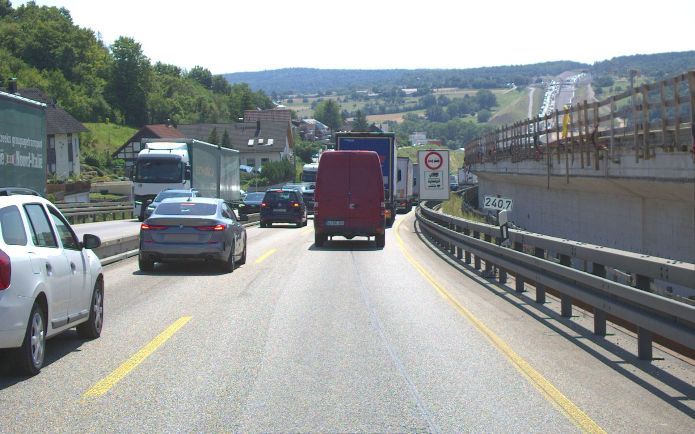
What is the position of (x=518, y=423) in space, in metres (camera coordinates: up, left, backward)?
(-1.42, -1.17, -8.39)

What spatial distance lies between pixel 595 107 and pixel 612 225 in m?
5.91

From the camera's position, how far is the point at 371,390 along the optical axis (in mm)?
9731

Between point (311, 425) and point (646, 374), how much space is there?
3.61 meters

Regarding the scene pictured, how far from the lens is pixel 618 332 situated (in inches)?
535

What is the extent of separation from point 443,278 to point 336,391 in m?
12.9

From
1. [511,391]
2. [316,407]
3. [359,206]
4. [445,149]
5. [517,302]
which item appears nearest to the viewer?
[316,407]

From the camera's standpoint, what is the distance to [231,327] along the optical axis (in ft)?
46.1

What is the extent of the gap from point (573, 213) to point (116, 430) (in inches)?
1679

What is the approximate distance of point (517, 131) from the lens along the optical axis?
57932 millimetres

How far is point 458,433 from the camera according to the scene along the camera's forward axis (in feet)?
26.3

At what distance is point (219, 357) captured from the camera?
11.6 meters

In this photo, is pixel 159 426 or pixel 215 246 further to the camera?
pixel 215 246

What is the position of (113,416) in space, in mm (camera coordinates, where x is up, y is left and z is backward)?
(-1385, 1581, -8480)

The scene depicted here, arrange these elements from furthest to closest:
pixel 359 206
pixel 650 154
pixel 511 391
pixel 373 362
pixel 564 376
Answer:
pixel 359 206 > pixel 650 154 > pixel 373 362 > pixel 564 376 > pixel 511 391

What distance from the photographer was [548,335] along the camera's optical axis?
13604 millimetres

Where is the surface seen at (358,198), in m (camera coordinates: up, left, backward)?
(0.38, -0.36, -32.93)

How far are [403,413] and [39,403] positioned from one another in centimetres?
263

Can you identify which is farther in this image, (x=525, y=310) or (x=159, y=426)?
(x=525, y=310)

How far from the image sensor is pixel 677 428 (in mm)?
8195

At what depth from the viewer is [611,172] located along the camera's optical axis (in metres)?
36.0

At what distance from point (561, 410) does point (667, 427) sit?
2.70 ft

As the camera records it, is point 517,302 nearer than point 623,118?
Yes
